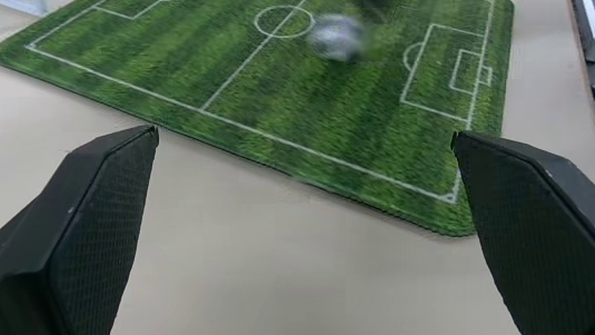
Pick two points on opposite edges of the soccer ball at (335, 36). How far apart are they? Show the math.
True size ~ 3.0 cm
Edges: (309, 32), (365, 42)
Size in the image = sqrt((365 - 309)**2 + (42 - 32)**2) = 57 px
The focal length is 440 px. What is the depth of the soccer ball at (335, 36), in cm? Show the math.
Distance = focal length * true size / size in the image = 440 * 3.0 / 57 = 23.2 cm
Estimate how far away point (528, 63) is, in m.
0.220
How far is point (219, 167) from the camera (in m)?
0.163
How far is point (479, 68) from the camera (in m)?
0.214
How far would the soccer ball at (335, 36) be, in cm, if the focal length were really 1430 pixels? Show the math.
Distance = focal length * true size / size in the image = 1430 * 3.0 / 57 = 75.3 cm
